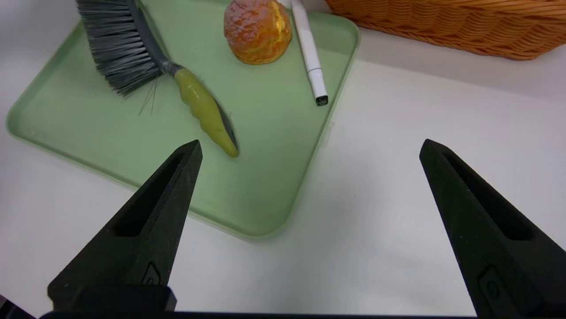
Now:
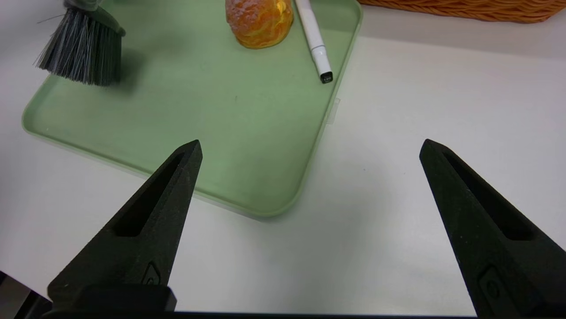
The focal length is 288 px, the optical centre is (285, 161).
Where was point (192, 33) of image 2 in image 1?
[188, 42]
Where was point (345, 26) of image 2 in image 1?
[342, 48]
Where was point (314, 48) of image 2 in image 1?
[311, 70]
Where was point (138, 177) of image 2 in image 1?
[128, 190]
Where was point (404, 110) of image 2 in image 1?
[397, 138]
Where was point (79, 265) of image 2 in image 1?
on the gripper
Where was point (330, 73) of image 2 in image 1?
[326, 97]
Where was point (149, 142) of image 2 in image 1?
[141, 155]
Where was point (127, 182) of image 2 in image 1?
[117, 195]
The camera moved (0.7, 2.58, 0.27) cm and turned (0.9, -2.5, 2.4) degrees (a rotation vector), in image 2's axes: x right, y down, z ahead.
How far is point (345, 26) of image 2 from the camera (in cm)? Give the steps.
In image 1: (342, 48)
Lens distortion: small
Without the rotation = (342, 48) rotated by (-0.9, 2.5, -2.4) degrees = (350, 50)
Parallax in y = 50 - 26 = 24 px
Pixels from centre = 50 - 161 = -111 px
Depth = (focal length * move down - pixels from centre * move ahead) / parallax = (288 * 2.58 - (-111) * 0.27) / 24 = (743.04 - (-29.97)) / 24 = 773.01 / 24 = 32.2 cm
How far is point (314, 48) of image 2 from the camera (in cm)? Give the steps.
In image 1: (311, 70)
Lens distortion: small
Without the rotation = (311, 70) rotated by (-0.9, 2.5, -2.4) degrees = (320, 73)
Parallax in y = 73 - 48 = 25 px
Pixels from centre = 73 - 161 = -88 px
Depth = (focal length * move down - pixels from centre * move ahead) / parallax = (288 * 2.58 - (-88) * 0.27) / 25 = (743.04 - (-23.76)) / 25 = 766.8 / 25 = 30.7 cm
